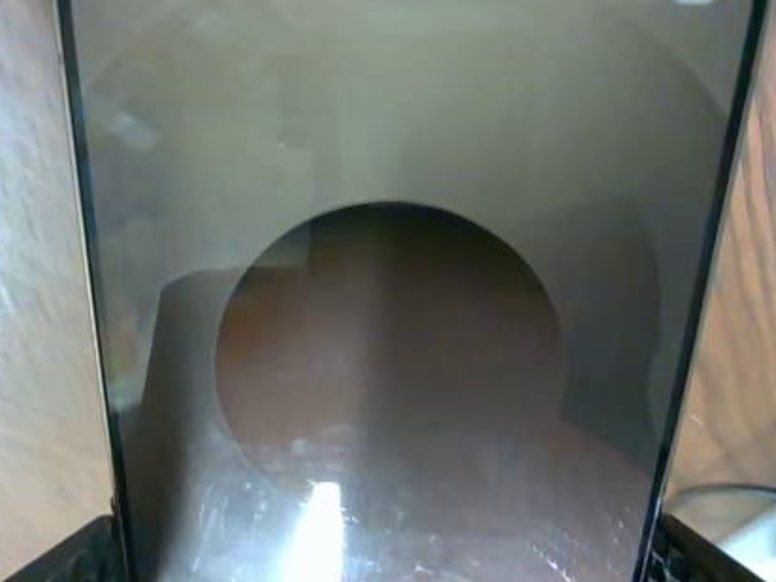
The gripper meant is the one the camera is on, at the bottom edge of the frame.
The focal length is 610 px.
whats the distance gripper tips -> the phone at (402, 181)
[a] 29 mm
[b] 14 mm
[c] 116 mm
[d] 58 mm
[d]
